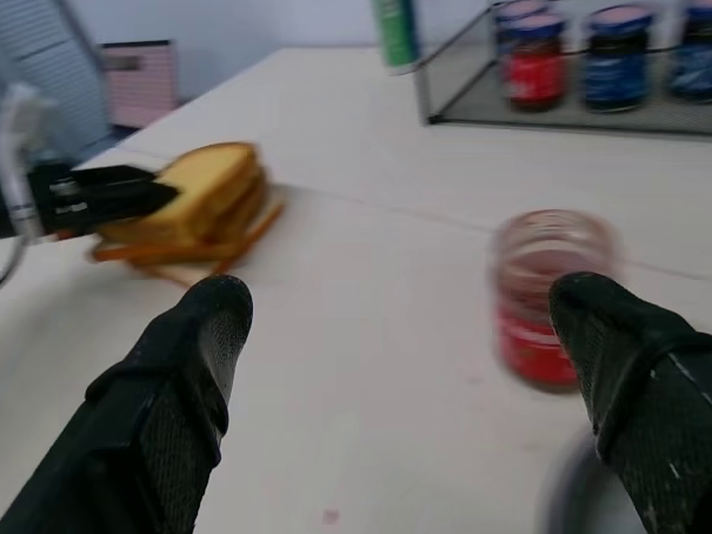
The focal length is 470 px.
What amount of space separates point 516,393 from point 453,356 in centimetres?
4.0

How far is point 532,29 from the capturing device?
16.76 inches

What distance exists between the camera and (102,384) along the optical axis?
0.065 metres

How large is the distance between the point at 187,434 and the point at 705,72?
0.492 metres

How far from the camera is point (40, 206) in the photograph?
34.9 cm

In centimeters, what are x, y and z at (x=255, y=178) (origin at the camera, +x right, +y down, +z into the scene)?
(-9.1, -8.1, 42.5)

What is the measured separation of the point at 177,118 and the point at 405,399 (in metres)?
0.664

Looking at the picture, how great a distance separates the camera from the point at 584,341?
8.9 cm

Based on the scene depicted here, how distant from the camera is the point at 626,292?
87 millimetres

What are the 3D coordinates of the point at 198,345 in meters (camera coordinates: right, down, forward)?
(-0.025, 0.013, 0.075)

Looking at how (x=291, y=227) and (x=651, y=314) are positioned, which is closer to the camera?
(x=651, y=314)

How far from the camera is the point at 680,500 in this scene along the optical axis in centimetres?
6.3

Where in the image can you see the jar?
[541, 295]

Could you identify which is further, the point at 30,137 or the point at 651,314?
the point at 30,137

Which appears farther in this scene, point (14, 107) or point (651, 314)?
point (14, 107)

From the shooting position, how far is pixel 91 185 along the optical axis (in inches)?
14.45

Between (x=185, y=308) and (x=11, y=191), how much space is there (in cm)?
35.1

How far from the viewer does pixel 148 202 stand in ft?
1.232
